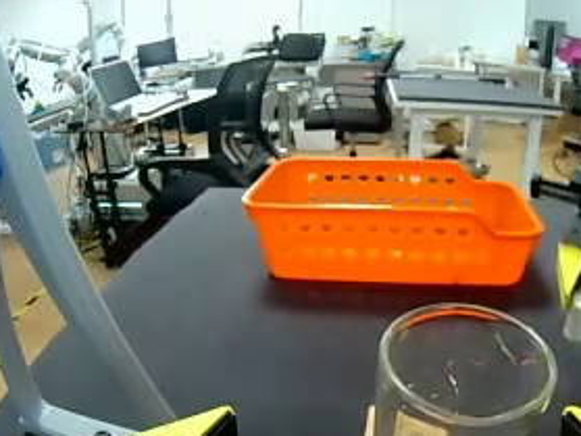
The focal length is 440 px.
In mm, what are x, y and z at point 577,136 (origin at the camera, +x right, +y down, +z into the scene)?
(2942, -924, 3870)

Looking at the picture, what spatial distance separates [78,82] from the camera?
2.386m

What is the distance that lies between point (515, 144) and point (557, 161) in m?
0.500

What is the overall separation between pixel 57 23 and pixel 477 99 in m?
5.229

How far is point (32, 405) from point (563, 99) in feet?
16.398

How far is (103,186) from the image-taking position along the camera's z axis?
7.666 ft

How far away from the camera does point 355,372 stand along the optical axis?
1.077ft

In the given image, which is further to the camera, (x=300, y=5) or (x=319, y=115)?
(x=300, y=5)

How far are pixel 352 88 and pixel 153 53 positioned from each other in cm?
370.1

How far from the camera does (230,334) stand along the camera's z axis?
1.268ft

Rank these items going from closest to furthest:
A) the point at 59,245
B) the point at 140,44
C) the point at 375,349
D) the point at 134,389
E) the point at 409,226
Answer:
1. the point at 59,245
2. the point at 134,389
3. the point at 375,349
4. the point at 409,226
5. the point at 140,44

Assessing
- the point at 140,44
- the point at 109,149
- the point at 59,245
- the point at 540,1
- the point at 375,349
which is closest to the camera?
the point at 59,245

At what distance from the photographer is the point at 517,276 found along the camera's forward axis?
1.309 feet

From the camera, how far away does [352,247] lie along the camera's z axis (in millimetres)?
416

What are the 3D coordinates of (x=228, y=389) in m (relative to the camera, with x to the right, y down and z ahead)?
(-0.053, 0.131, 0.327)

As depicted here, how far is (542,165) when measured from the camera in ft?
10.326

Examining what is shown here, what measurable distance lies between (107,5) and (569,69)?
6.024m

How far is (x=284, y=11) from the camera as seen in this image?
4993mm

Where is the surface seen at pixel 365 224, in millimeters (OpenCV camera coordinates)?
(68, 6, 399)

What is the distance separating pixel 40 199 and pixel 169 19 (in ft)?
19.836

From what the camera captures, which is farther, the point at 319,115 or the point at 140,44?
the point at 140,44

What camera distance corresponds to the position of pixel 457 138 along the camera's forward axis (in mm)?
3344

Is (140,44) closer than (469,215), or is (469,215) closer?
(469,215)
